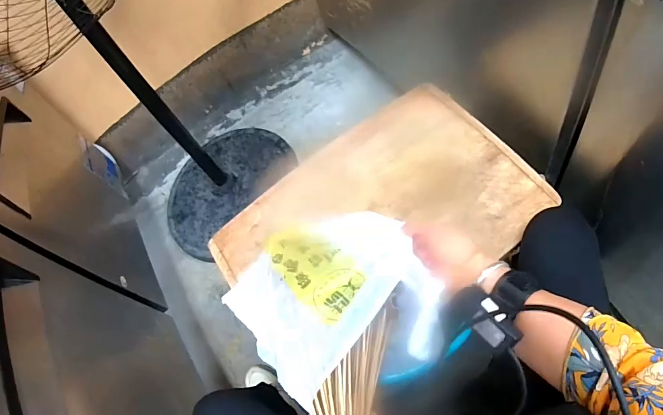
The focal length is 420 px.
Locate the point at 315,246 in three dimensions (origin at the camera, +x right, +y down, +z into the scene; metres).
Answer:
(-0.019, 0.046, 0.504)

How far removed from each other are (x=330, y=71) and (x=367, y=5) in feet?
1.425

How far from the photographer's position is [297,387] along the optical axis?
1.456 feet

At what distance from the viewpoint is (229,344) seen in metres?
1.041

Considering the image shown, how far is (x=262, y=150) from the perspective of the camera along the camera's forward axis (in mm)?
1223

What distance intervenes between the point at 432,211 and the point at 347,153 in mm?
184

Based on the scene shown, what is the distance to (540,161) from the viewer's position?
666mm

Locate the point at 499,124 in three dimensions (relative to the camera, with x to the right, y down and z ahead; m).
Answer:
(0.321, -0.174, 0.763)

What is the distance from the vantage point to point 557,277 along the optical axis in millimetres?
454

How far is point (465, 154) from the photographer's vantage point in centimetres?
64.4

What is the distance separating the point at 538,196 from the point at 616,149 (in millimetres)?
161

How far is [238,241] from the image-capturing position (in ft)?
2.262

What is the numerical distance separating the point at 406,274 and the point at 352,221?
0.440 feet

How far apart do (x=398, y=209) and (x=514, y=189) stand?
184mm

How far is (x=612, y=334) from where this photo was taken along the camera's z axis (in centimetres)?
27.6

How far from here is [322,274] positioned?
0.480 m

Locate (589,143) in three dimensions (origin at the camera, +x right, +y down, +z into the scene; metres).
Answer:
(0.404, -0.122, 0.571)
